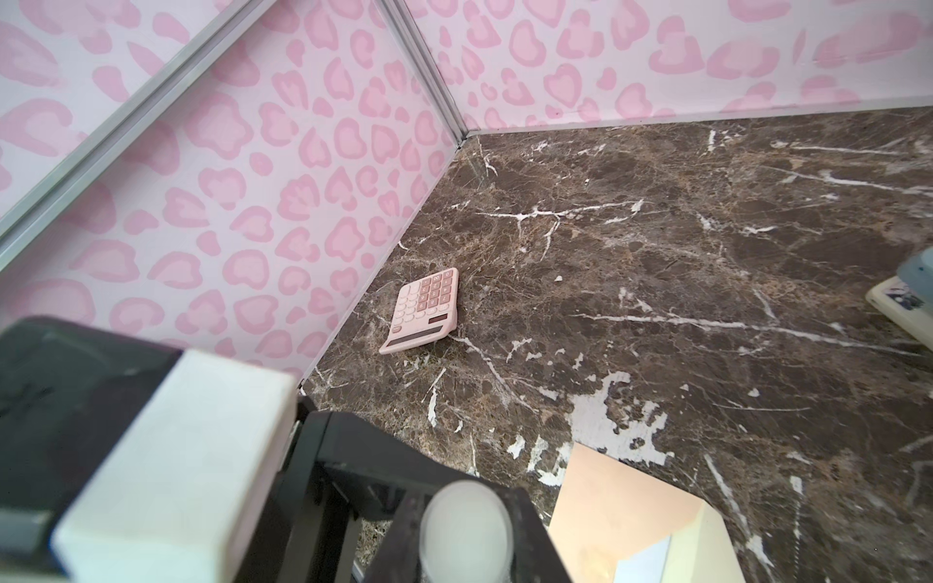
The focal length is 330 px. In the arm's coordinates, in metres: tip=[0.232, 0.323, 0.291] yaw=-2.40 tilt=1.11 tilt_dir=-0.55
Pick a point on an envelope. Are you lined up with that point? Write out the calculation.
Envelope: pixel (621, 504)
Spot straight below the gripper: (608, 503)
Gap right in the image ≈ 0.011 m
Gap up in the image ≈ -0.002 m
Image right, in the arm's axes = (cos(yaw), sin(yaw)) = (cos(-2.40), sin(-2.40)) = (-0.737, -0.675)
Image up, in the arm's axes = (-sin(yaw), cos(yaw)) = (0.675, -0.737)
Move = gap right × image right + gap up × image up = 0.011 × (-0.737, -0.675) + (-0.002) × (0.675, -0.737) = (-0.009, -0.006) m
Target = tip + move = (0.232, 0.323) + (-0.009, -0.006) = (0.223, 0.317) m
Distance to move = √((-0.009)² + (-0.006)²) = 0.011 m
Lined up (within 0.02 m)? 0.011 < 0.02, so yes
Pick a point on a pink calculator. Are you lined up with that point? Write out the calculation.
Pink calculator: pixel (424, 310)
Spot straight below the gripper: (608, 503)
Gap right in the image ≈ -0.215 m
Gap up in the image ≈ 0.250 m
Image right, in the arm's axes = (cos(yaw), sin(yaw)) = (cos(-2.40), sin(-2.40)) = (-0.737, -0.675)
Image up, in the arm's axes = (-sin(yaw), cos(yaw)) = (0.675, -0.737)
Move = gap right × image right + gap up × image up = -0.215 × (-0.737, -0.675) + 0.250 × (0.675, -0.737) = (0.327, -0.039) m
Target = tip + move = (0.232, 0.323) + (0.327, -0.039) = (0.559, 0.284) m
Distance to move = √(0.327² + (-0.039)²) = 0.329 m
Lined up (within 0.02 m)? 0.329 ≥ 0.02, so no
